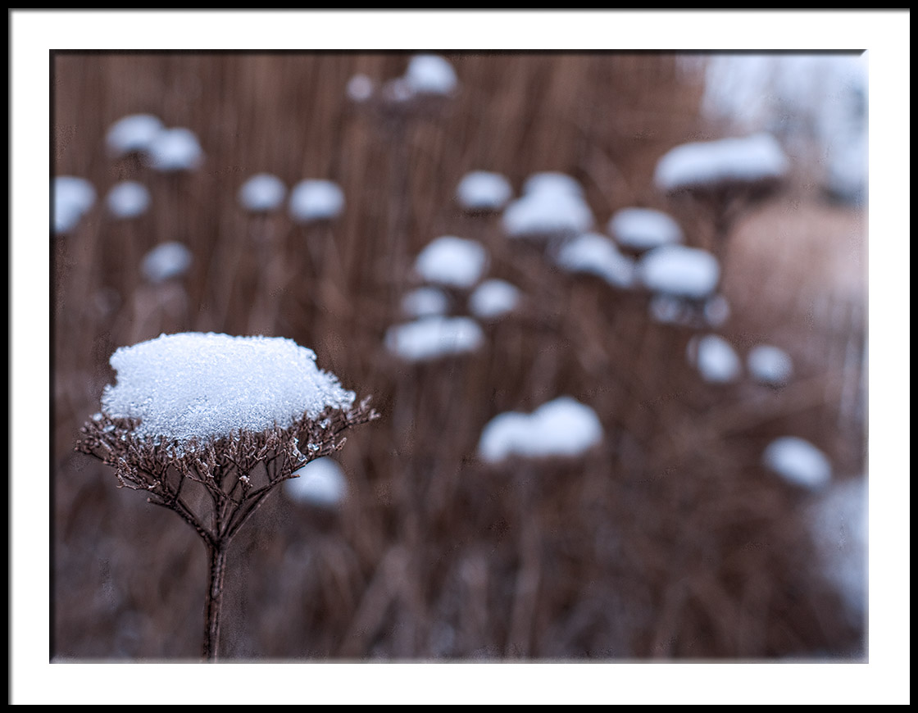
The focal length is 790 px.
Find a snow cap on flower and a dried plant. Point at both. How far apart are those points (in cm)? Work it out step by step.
Snow cap on flower: at (218, 385), depth ≈ 22.9 cm
Dried plant: at (216, 476), depth ≈ 22.2 cm
Difference in the image plane ≈ 2.5 cm
Depth difference = 22.9 - 22.2 = 0.7 cm
Total distance = √(difference in the image plane² + depth difference²) = √(2.5² + 0.7²) = 2.6 cm
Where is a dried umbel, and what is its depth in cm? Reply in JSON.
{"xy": [216, 452], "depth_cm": 22.3}
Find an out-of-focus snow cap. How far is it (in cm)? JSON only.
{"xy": [721, 162], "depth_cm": 50.5}
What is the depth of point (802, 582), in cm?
64.3
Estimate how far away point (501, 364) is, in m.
0.637
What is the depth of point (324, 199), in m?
0.563
